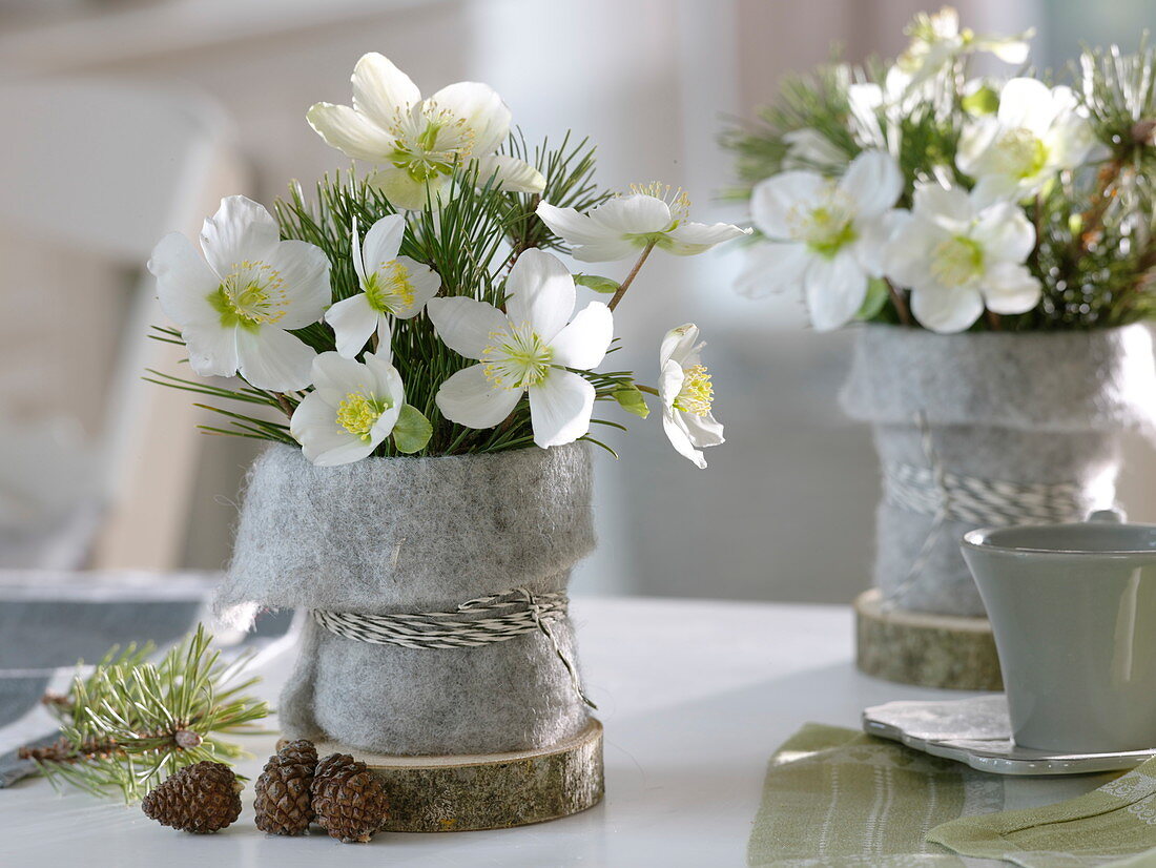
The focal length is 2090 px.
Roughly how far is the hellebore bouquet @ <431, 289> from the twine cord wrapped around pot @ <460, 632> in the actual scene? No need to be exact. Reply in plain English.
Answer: ~13 centimetres
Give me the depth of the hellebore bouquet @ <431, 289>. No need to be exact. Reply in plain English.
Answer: It's 78 centimetres away.
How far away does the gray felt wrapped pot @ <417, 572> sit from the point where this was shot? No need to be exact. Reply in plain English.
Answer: 78 centimetres.
